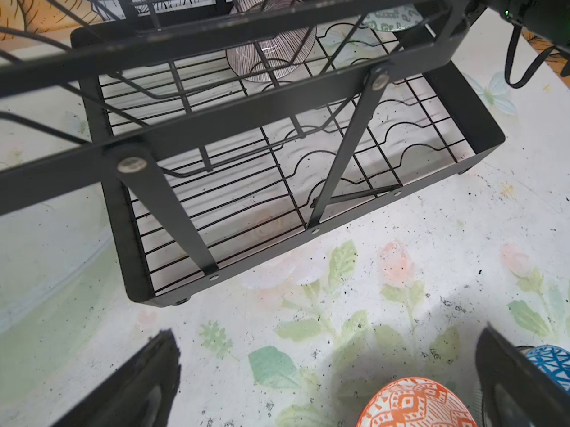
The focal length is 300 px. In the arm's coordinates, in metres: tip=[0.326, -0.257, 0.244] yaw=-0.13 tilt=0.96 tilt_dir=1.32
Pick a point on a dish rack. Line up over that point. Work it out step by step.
Dish rack: pixel (202, 142)
Going straight down, the gripper lands at: (285, 347)
Offset right in the image ≈ -0.046 m
Offset up in the image ≈ 0.063 m
Image right, in the arm's axes = (cos(yaw), sin(yaw)) = (cos(-0.13), sin(-0.13)) = (0.992, -0.130)
Image up, in the arm's axes = (-sin(yaw), cos(yaw)) = (0.130, 0.992)
Move = offset right × image right + offset up × image up = -0.046 × (0.992, -0.130) + 0.063 × (0.130, 0.992) = (-0.037, 0.068) m
New position = tip + move = (0.326, -0.257) + (-0.037, 0.068) = (0.289, -0.189) m
Distance to move = √((-0.037)² + 0.068²) = 0.077 m
Already lined up (within 0.02 m)? 0.077 ≥ 0.02, so no
